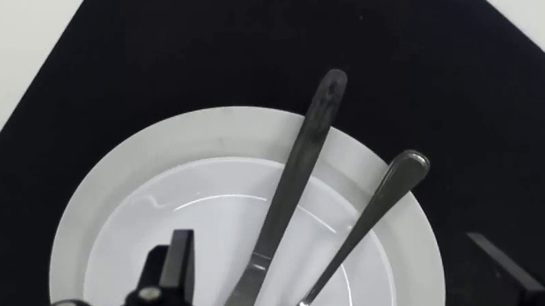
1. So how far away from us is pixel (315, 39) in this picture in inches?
It's about 10.8 in away.
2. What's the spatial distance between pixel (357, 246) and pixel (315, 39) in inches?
About 4.9 in, straight-line.
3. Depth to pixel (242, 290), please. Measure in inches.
Its depth is about 11.0 in.
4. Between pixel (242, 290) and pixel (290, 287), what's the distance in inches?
About 1.3 in.
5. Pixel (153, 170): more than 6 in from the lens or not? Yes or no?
Yes
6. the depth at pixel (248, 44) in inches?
Pixel (248, 44) sits about 10.9 in away.
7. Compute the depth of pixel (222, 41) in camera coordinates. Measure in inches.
Maybe 10.9 in.
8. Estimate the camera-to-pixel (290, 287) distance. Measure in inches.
About 11.5 in.
